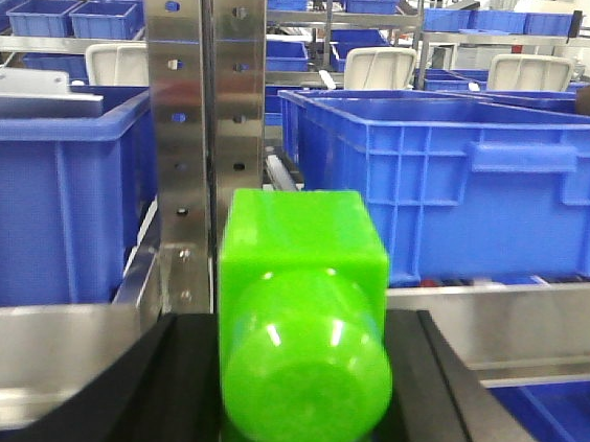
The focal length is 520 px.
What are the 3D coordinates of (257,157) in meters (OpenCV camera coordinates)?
(-0.039, -0.067, 0.535)

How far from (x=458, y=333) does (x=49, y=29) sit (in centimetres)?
271.9

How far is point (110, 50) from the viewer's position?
7.070 ft

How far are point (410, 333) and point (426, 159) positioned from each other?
40.6 centimetres

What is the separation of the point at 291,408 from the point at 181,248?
469 mm

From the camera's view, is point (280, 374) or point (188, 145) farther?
point (188, 145)

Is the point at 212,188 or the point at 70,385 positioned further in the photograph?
the point at 212,188

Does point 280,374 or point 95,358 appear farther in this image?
point 95,358

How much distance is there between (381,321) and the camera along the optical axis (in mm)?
90

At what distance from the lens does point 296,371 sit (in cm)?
7.9

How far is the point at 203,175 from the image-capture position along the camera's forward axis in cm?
51.6

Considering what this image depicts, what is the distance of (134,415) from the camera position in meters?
0.08

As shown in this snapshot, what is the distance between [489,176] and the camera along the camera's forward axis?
49.8 cm

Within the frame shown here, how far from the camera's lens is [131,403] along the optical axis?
7.8 centimetres

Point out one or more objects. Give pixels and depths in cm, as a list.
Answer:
- drilled steel post [206, 128]: 50.1 cm
- green block [301, 254]: 8.8 cm
- large blue crate [467, 180]: 50.0 cm

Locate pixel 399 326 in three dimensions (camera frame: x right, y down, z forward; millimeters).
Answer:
(20, 20, 101)

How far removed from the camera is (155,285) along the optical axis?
479 mm

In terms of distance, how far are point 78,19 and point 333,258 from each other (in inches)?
116.89
